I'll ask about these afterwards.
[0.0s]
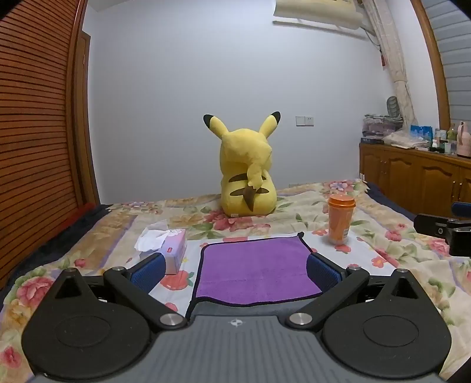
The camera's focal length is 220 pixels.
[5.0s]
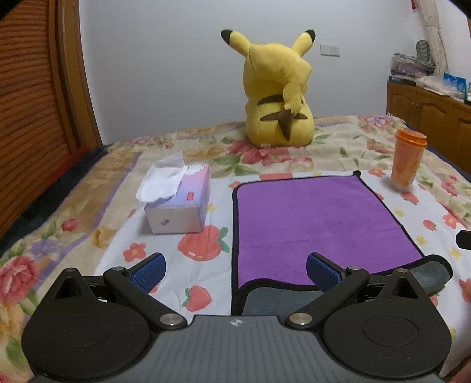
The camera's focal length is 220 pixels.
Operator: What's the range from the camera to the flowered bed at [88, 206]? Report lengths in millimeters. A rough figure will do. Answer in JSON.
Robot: {"answer_mm": 454}
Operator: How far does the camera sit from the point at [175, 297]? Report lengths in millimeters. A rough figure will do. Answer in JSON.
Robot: {"answer_mm": 250}
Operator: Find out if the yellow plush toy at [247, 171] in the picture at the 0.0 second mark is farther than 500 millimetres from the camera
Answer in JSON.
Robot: {"answer": true}
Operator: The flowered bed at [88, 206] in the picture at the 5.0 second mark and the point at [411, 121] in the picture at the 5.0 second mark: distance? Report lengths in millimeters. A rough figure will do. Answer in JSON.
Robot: {"answer_mm": 2053}
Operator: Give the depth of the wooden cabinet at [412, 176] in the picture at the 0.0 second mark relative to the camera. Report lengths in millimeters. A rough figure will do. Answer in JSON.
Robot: {"answer_mm": 1218}
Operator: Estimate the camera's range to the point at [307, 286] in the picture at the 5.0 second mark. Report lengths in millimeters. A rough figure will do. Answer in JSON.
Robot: {"answer_mm": 237}
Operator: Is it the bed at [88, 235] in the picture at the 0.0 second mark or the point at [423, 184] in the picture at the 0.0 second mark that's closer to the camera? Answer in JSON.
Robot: {"answer": "bed at [88, 235] in the picture at the 0.0 second mark"}
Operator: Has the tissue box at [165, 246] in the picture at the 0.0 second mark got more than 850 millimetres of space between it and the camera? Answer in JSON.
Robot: {"answer": false}
